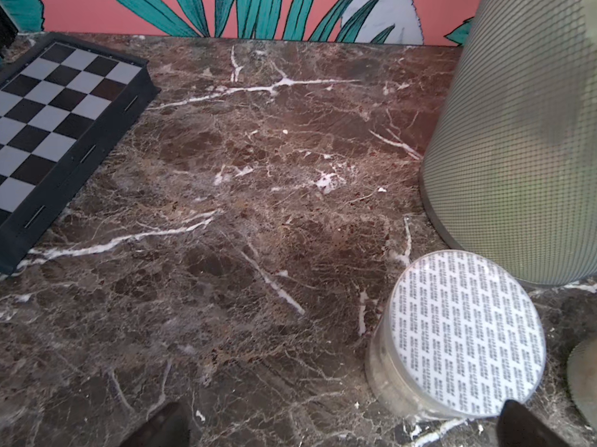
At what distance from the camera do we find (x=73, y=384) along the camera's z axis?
10.44 inches

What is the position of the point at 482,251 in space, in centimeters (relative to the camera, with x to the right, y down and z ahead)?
(17.1, 2.4, 27.3)

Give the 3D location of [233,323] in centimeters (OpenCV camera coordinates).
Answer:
(-5.5, 8.2, 28.3)

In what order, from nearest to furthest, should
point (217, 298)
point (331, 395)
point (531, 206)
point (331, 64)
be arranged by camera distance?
point (531, 206)
point (331, 395)
point (217, 298)
point (331, 64)

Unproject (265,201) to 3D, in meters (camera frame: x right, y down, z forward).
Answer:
(-0.032, -0.021, 0.344)

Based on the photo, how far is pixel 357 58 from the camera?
1.521 feet

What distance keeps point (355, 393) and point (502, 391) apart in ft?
0.44

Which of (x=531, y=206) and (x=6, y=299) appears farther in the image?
(x=6, y=299)

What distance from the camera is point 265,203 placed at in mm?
343

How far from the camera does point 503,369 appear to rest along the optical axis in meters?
0.14

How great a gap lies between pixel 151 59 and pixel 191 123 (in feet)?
0.42

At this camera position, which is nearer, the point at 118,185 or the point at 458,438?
the point at 458,438

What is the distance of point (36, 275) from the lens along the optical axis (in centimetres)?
31.2

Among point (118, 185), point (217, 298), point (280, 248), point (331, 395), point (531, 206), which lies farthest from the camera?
point (118, 185)

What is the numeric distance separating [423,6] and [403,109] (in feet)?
0.60

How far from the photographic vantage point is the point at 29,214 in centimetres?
31.7

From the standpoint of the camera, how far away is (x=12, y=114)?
1.179ft

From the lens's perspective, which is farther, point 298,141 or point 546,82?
point 298,141

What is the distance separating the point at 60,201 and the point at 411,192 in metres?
0.35

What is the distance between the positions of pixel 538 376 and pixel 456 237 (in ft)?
0.54

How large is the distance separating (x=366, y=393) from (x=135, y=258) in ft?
0.78

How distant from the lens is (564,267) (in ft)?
0.78

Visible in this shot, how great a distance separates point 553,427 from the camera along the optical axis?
229 mm
